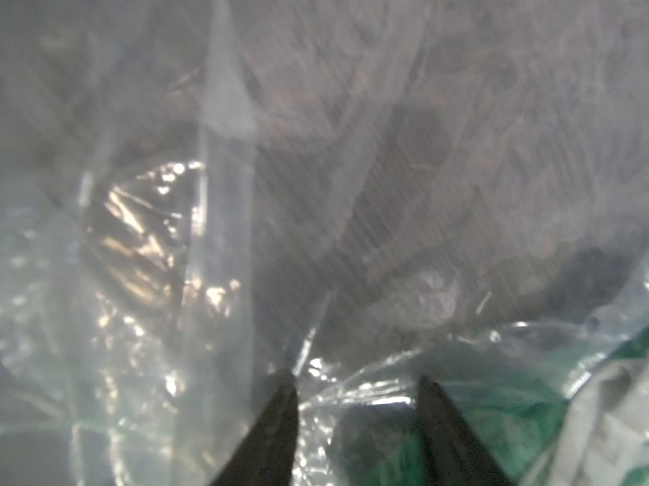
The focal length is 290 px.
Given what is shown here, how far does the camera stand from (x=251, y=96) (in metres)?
0.080

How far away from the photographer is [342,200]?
91 millimetres

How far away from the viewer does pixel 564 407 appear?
0.301 ft

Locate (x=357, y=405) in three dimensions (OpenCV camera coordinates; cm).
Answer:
(1.2, 5.2, 10.0)

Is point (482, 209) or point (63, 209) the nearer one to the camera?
point (63, 209)

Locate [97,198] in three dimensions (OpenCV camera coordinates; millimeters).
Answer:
(-56, -10, 77)

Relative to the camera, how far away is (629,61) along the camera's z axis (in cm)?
10.3

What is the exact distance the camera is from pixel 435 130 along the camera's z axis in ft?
0.304

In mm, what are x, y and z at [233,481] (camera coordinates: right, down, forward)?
(-18, 46, 62)

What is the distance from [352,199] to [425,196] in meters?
0.026

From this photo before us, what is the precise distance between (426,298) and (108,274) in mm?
96

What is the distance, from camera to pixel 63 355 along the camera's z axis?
0.083 meters

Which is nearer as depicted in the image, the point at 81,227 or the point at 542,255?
the point at 81,227

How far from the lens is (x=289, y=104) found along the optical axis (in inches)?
3.24

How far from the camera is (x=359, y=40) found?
0.083m

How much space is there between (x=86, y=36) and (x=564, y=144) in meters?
0.149

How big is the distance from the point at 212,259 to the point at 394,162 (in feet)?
0.200

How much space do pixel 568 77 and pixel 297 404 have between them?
142 millimetres

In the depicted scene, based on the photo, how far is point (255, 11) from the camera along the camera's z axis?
77 millimetres

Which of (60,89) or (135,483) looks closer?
(60,89)

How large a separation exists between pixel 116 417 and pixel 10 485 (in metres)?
0.028
